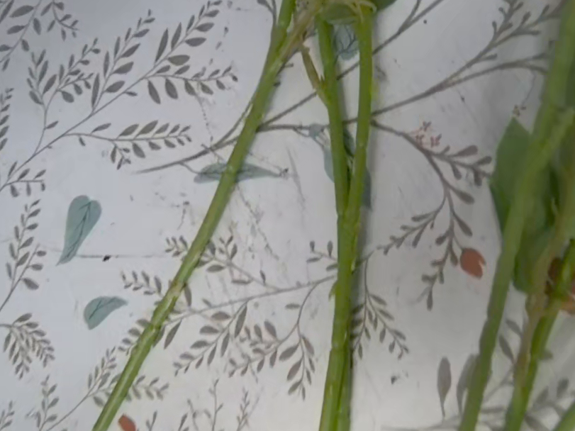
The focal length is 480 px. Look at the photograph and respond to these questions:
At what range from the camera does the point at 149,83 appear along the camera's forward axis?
0.239 meters

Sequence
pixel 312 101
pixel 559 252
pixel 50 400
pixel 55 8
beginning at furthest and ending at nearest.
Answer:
pixel 55 8 → pixel 50 400 → pixel 312 101 → pixel 559 252

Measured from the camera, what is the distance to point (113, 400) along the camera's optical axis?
0.688 ft

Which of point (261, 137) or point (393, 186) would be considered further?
point (261, 137)

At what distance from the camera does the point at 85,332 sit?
0.753 ft

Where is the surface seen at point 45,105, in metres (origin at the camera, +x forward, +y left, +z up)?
(0.267, 0.112, 0.048)

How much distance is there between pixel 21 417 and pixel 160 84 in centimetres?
15.4

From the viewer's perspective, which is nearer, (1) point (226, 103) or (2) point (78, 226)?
(1) point (226, 103)

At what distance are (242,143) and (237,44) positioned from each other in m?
0.047

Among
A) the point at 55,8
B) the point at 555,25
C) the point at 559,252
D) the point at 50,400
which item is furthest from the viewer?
the point at 55,8

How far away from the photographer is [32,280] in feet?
0.819

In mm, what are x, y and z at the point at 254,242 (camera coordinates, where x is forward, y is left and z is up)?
(198, 11, -11)

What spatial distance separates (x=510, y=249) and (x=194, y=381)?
0.436 feet

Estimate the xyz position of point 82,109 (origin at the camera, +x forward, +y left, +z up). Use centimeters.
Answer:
(25.5, 9.1, 4.5)

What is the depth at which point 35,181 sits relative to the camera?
261 mm

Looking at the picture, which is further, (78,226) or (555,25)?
(78,226)

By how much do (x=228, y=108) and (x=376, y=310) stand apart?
103 millimetres

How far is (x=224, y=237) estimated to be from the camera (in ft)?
0.674

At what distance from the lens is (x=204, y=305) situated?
0.204 m

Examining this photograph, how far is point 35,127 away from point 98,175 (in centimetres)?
4.8

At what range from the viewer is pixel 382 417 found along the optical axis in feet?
0.525

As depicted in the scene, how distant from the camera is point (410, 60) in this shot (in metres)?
0.182

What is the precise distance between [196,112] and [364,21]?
82 millimetres
